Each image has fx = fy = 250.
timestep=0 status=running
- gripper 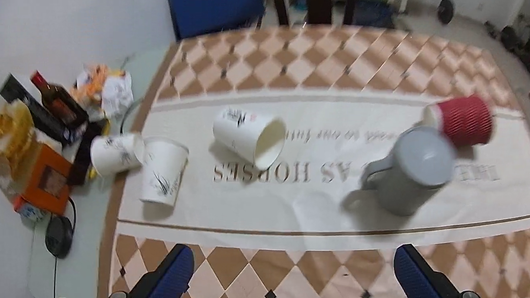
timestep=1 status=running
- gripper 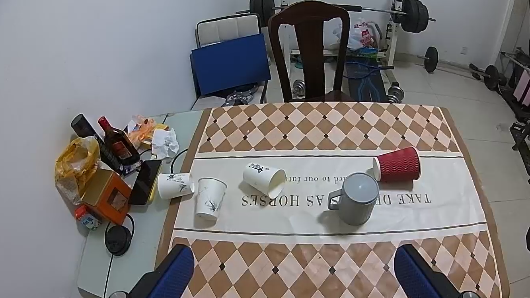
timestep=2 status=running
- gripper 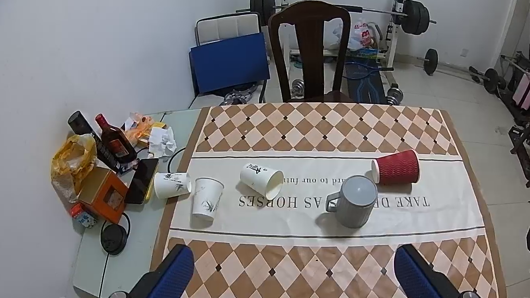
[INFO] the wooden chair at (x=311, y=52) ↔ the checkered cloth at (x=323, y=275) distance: 104.7 cm
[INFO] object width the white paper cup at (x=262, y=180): 6.0 cm
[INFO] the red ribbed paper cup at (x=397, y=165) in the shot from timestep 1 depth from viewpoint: 54.6 cm
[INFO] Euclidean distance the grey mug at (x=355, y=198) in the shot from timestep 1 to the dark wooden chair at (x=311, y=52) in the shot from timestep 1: 93.7 cm
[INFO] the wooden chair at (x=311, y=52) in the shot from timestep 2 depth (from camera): 112.0 cm
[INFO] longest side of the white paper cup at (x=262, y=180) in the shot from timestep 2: 10.3 cm
